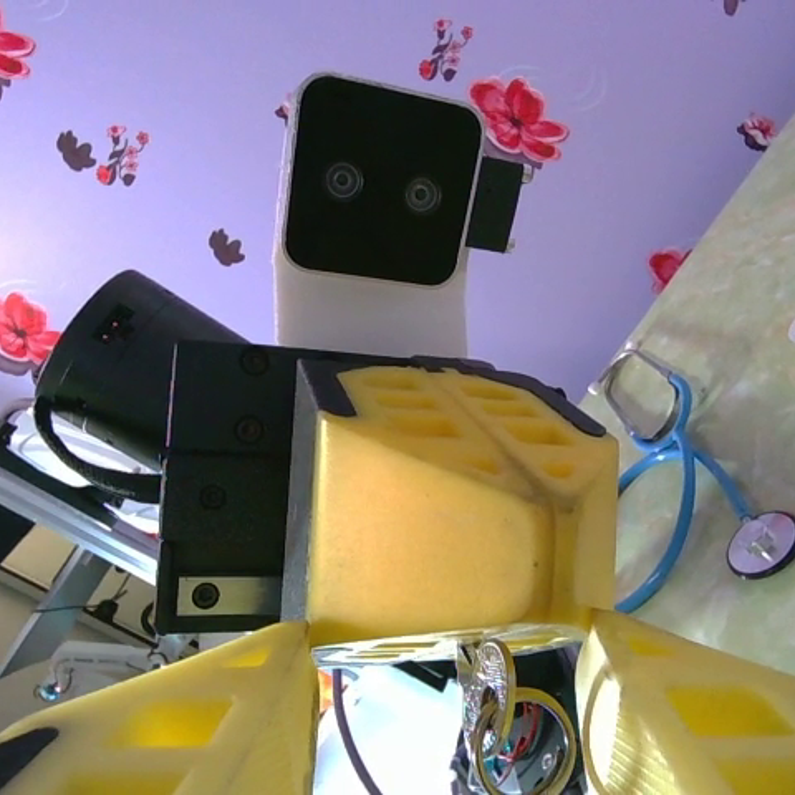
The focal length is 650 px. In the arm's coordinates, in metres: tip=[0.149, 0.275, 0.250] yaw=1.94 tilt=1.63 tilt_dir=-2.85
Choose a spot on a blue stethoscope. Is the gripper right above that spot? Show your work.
Blue stethoscope: pixel (767, 542)
Where the gripper would land: (447, 651)
Error right in the image: about 0.005 m
Error up in the image: about 0.237 m
Image right, in the arm's axes = (cos(yaw), sin(yaw)) = (cos(1.94), sin(1.94)) = (-0.361, 0.933)
Image up, in the arm's axes = (-sin(yaw), cos(yaw)) = (-0.933, -0.361)
Move = error right * image right + error up * image up = 0.005 * (-0.361, 0.933) + 0.237 * (-0.933, -0.361) = (-0.223, -0.081) m
New position = tip + move = (0.149, 0.275) + (-0.223, -0.081) = (-0.074, 0.194) m
Distance to move = sqrt((-0.223)^2 + (-0.081)^2) = 0.237 m
Lined up (within 0.02 m)? 0.237 >= 0.02, so no
